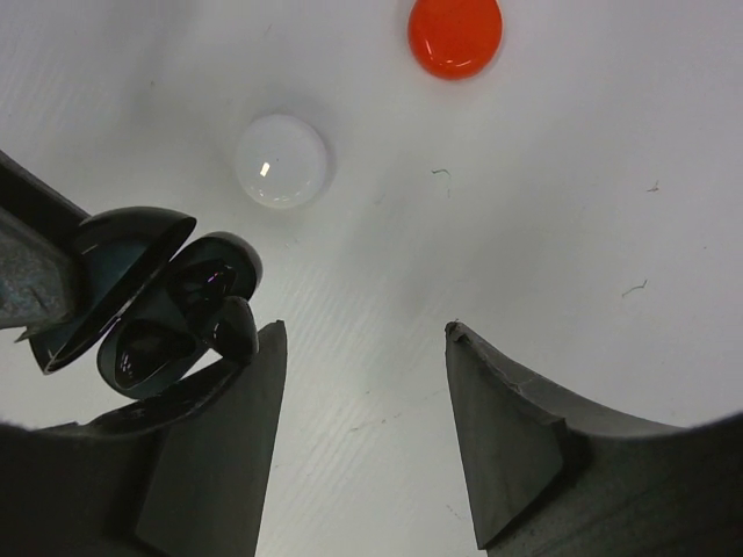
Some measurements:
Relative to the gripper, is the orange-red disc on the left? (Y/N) N
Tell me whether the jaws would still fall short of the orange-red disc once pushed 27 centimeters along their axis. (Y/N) N
